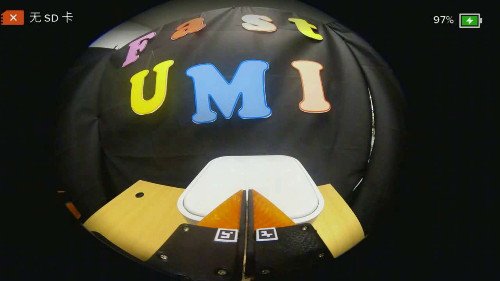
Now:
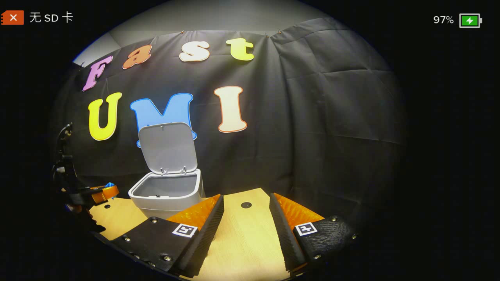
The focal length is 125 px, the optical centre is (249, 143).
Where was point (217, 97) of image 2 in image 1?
[295, 70]
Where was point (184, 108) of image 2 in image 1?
[258, 77]
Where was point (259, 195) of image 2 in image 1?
[328, 192]
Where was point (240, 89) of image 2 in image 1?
[319, 66]
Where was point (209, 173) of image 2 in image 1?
hidden
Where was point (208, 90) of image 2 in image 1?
[284, 62]
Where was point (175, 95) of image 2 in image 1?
[246, 61]
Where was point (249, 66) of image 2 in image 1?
[321, 45]
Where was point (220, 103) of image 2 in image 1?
[300, 77]
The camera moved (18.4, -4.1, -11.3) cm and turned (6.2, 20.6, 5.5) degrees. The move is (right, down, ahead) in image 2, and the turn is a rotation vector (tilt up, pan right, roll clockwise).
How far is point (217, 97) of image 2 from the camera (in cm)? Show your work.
Same point in image 1: (295, 70)
Lens distortion: too large to triangulate
Depth: about 64.8 cm
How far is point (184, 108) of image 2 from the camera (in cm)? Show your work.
Same point in image 1: (258, 77)
Lens distortion: too large to triangulate
Depth: about 57.5 cm
